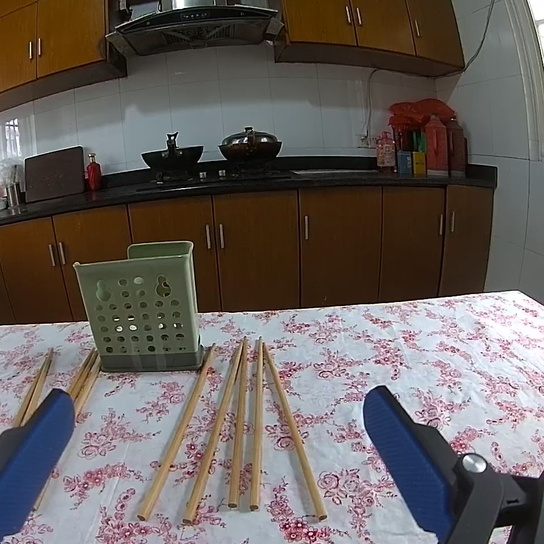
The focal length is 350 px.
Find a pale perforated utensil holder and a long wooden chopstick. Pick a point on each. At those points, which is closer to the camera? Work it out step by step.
Pale perforated utensil holder: at (141, 300), depth ≈ 37.1 cm
Long wooden chopstick: at (286, 410), depth ≈ 31.8 cm
Comparison: 31.8 < 37.1
Answer: long wooden chopstick
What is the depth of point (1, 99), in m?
1.492
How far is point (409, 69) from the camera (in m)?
1.588
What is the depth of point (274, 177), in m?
1.513
